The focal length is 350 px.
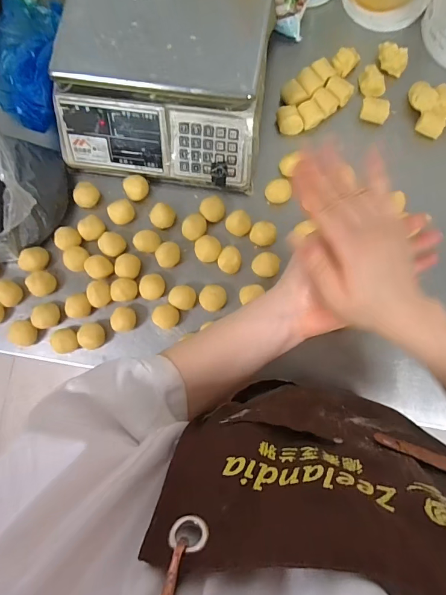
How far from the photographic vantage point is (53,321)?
1.966 ft

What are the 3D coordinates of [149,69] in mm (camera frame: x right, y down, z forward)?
(-110, -343, 522)

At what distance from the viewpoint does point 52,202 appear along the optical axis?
606 millimetres

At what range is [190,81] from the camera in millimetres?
516

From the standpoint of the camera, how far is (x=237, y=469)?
0.233 m

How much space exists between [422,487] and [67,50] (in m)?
0.698

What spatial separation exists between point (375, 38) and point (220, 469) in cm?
78.6

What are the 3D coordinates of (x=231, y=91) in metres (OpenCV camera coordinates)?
(0.014, -0.307, 0.512)

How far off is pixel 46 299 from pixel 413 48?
0.802 meters

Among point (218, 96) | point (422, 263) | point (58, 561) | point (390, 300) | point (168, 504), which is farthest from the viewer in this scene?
point (218, 96)

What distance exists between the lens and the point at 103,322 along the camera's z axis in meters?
0.602

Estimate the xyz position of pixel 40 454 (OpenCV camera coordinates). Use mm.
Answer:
(-122, 106, 243)

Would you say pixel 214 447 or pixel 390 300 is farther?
pixel 390 300

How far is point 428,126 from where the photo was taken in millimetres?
585

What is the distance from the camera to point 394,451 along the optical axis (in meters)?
0.254

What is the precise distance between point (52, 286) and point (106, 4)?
1.491 feet

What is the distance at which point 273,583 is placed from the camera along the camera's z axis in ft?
0.573

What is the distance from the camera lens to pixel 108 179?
2.158 feet

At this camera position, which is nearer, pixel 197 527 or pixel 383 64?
pixel 197 527

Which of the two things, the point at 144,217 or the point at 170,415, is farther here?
the point at 144,217

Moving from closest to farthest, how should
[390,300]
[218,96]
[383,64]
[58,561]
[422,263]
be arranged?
[58,561] < [390,300] < [422,263] < [218,96] < [383,64]

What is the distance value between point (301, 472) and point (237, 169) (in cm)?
48.0

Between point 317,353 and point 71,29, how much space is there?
2.164 ft
